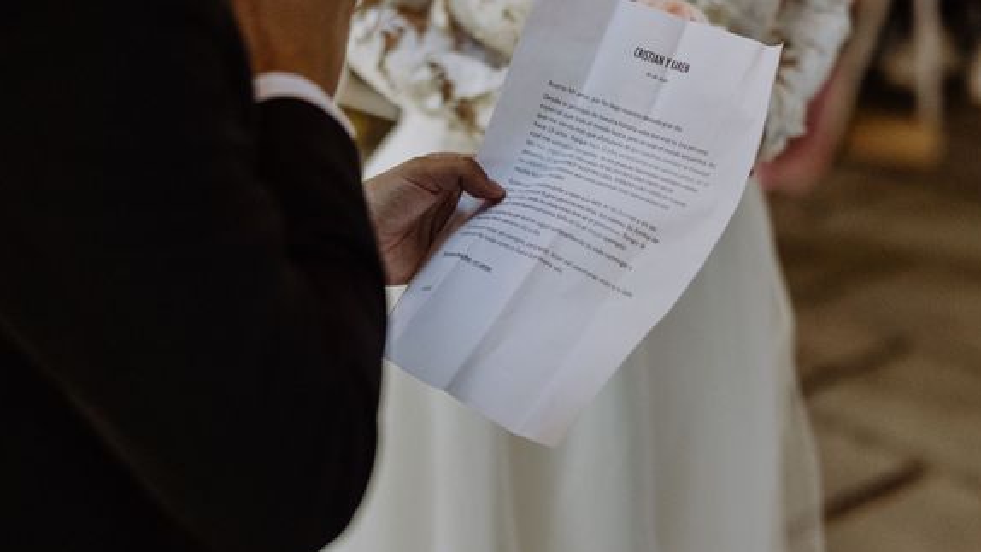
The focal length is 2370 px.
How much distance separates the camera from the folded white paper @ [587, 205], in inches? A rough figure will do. About 60 in.
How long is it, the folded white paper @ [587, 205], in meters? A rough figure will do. About 0.29 m.
